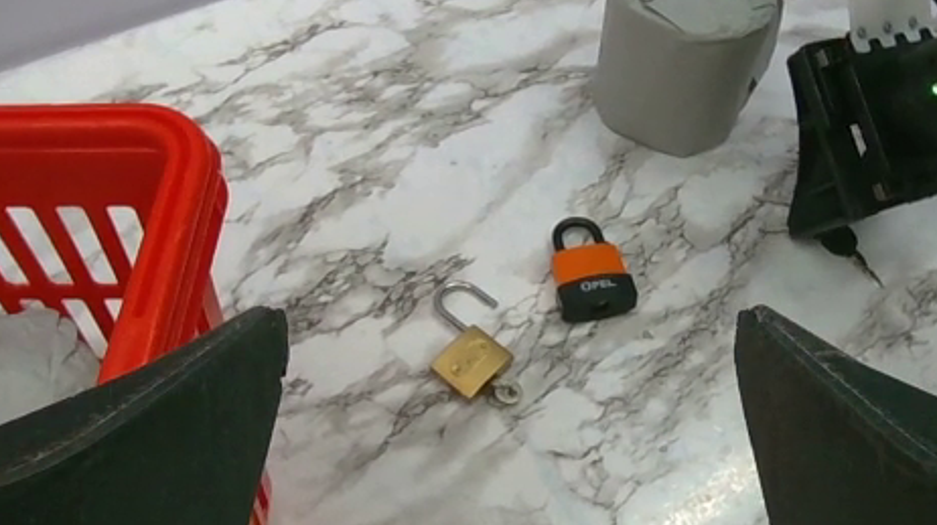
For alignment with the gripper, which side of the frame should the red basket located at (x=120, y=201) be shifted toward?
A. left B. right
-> B
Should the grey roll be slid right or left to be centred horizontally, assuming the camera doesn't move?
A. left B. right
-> A
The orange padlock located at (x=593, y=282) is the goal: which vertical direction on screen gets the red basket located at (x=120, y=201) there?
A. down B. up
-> A
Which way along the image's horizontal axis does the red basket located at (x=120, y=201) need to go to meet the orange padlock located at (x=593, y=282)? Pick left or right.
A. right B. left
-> A
